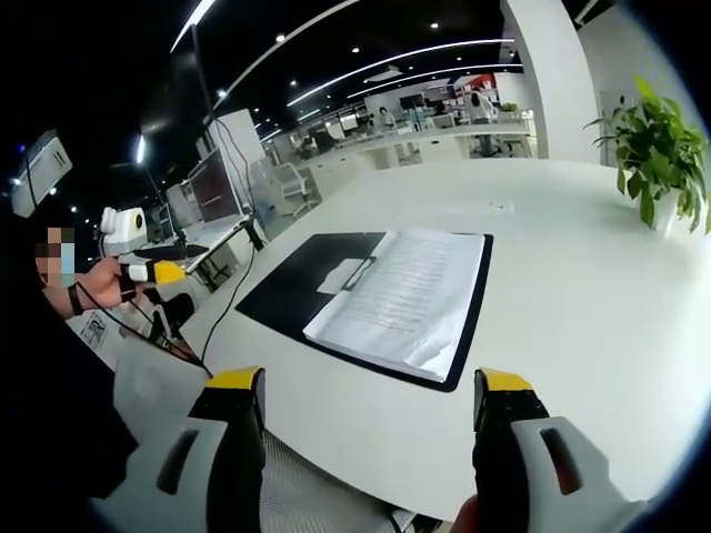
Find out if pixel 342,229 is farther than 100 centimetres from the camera no
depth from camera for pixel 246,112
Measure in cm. 367.2 centimetres
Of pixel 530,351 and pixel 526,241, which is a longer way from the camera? pixel 526,241
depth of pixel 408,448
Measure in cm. 17.6 centimetres
